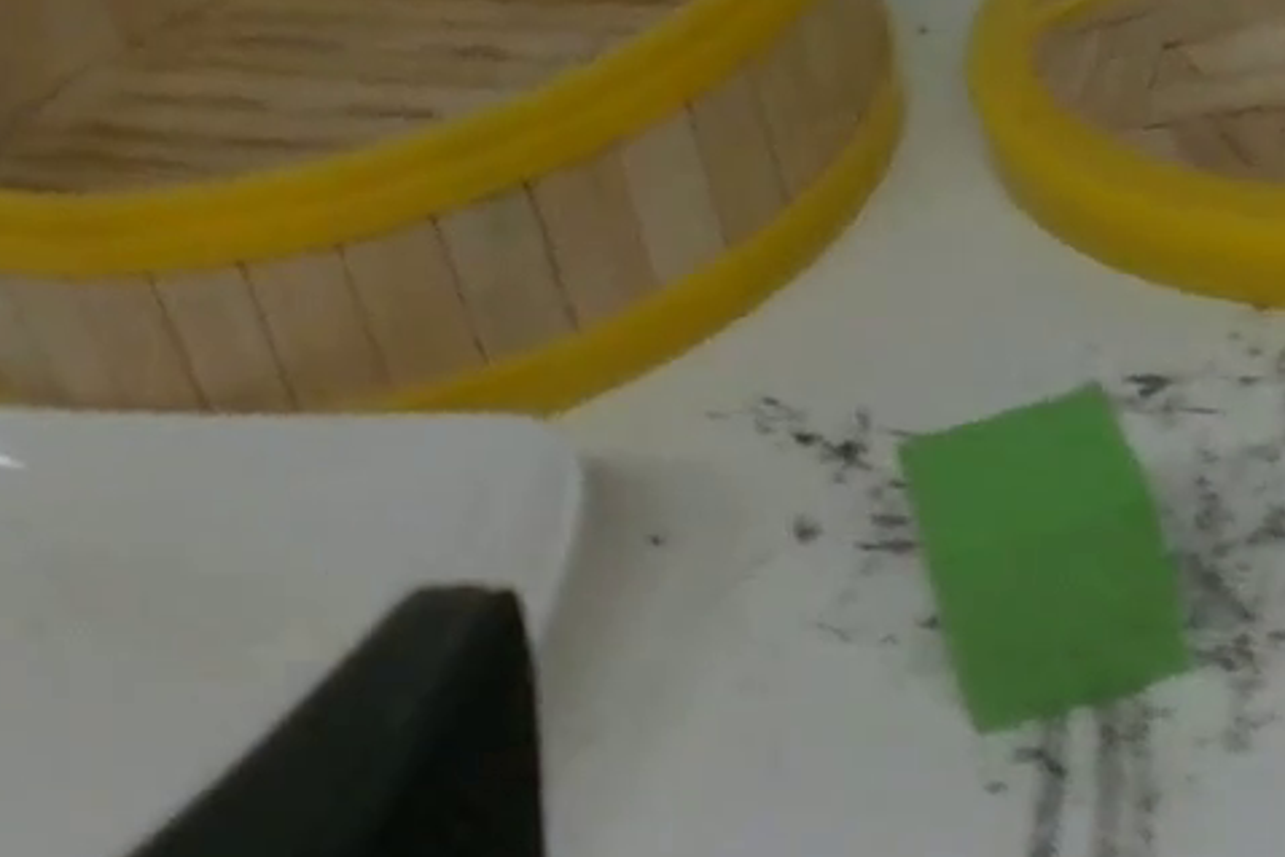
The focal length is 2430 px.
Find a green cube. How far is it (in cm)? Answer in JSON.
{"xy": [1060, 608], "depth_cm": 36.7}
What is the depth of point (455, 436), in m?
0.435
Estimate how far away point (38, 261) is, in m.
0.467
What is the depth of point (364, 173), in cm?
45.1
